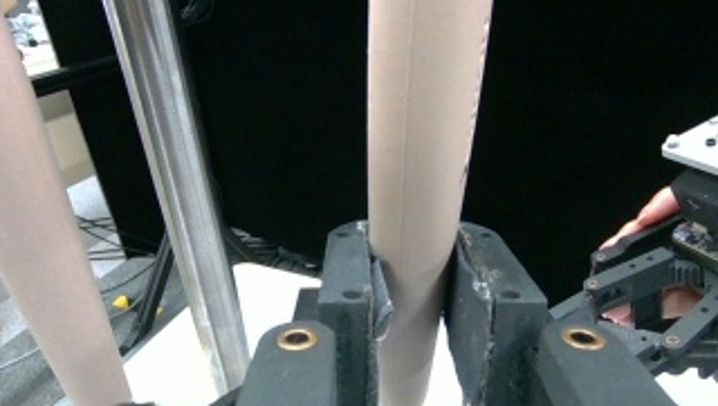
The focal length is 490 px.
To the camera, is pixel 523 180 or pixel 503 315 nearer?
pixel 503 315

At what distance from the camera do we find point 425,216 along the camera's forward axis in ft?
0.300

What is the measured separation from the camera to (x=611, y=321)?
27.6 centimetres

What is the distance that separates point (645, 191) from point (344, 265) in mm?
1110

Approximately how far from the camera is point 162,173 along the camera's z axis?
0.493 ft

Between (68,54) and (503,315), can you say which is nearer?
(503,315)

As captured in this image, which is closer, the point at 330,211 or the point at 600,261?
the point at 600,261

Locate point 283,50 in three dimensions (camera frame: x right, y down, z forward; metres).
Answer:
(-0.183, -0.372, 1.214)

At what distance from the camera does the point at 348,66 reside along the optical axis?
116.4 centimetres

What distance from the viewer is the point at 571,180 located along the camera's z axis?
1.071m

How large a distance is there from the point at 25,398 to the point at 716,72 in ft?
5.681

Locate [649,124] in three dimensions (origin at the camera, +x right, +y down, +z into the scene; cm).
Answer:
(57.9, -15.6, 96.1)

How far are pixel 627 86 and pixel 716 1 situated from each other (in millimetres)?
188

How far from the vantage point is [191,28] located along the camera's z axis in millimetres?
1283

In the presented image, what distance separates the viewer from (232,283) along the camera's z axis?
0.582 feet

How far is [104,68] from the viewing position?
3.847ft

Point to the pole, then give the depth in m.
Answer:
(164, 160), 0.147 m

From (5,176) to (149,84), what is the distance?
0.053 metres
